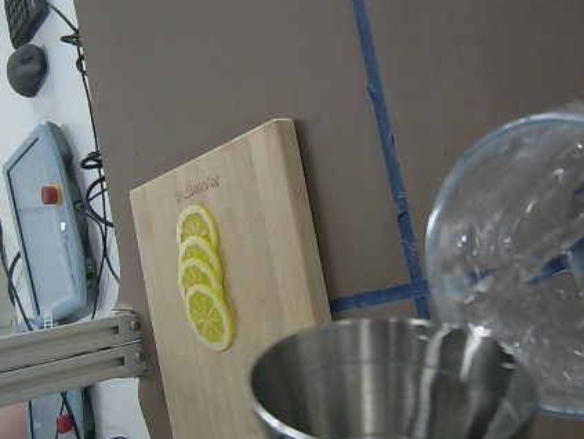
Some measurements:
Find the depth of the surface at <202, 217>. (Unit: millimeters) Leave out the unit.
546

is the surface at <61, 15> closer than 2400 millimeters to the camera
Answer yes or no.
Yes.

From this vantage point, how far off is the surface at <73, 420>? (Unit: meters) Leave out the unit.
1.040

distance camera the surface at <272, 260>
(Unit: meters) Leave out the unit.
0.486

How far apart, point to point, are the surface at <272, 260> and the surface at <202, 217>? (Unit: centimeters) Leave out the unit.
9.2

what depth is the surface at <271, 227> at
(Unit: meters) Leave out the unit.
0.484

